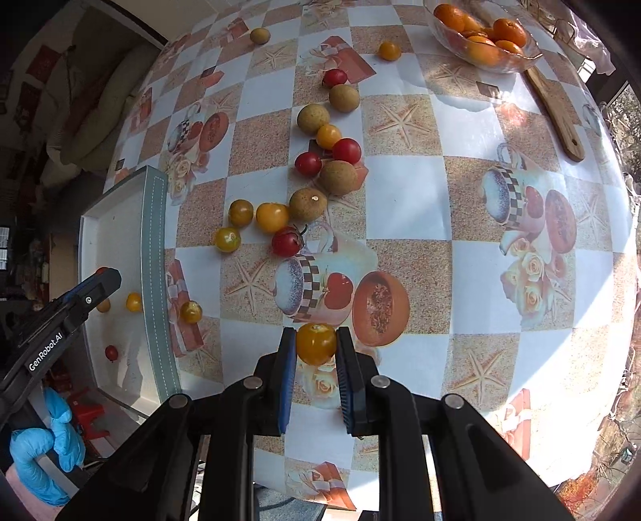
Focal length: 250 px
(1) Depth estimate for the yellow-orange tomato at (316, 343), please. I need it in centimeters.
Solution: 11.4 centimeters.
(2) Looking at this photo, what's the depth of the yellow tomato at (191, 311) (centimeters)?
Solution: 20.2 centimeters.
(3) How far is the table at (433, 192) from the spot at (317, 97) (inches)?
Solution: 5.4 inches.
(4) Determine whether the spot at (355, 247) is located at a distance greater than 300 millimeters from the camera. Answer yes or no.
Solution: No.
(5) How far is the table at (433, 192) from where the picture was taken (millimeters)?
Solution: 158 millimeters.
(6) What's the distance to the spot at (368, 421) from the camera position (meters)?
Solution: 0.064 meters.
